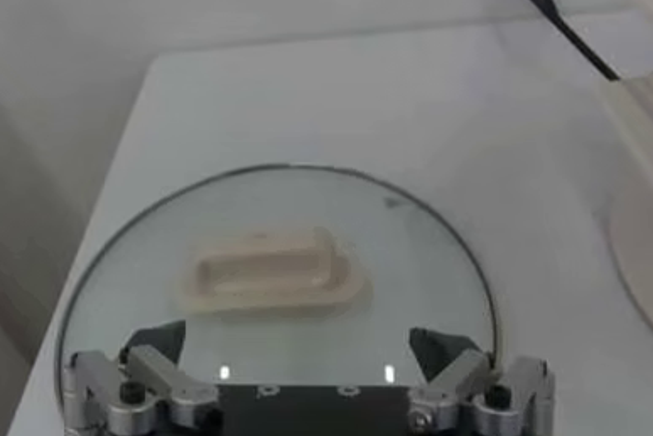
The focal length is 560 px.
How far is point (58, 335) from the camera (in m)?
0.357
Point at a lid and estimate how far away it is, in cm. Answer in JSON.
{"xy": [339, 342], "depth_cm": 33.3}
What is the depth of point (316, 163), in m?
0.455
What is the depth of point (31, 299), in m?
0.918
